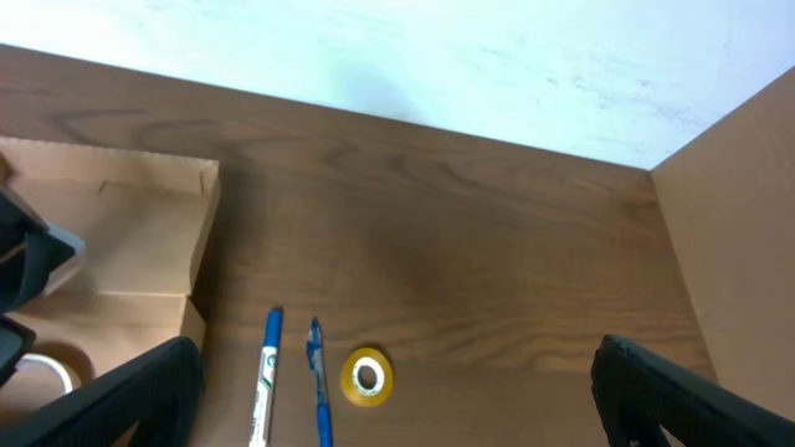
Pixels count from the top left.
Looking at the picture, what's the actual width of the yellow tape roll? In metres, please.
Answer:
0.055 m.
